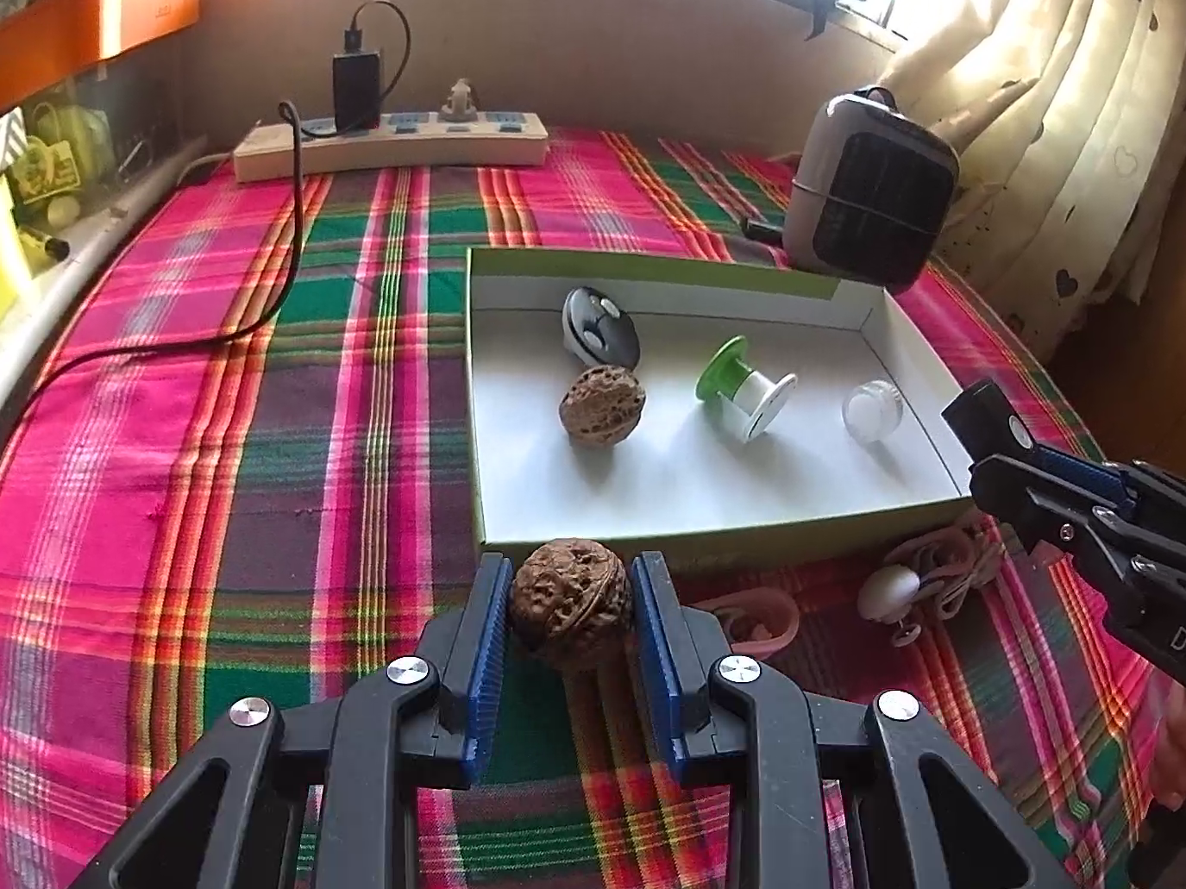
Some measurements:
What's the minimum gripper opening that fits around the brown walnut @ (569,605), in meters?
approx. 0.026 m
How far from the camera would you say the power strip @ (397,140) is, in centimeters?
approx. 34.2 cm
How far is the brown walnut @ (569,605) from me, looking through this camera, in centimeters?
approx. 10.2 cm
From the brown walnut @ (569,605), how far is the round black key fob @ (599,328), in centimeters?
approx. 14.3 cm
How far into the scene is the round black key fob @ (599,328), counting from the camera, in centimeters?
approx. 22.1 cm
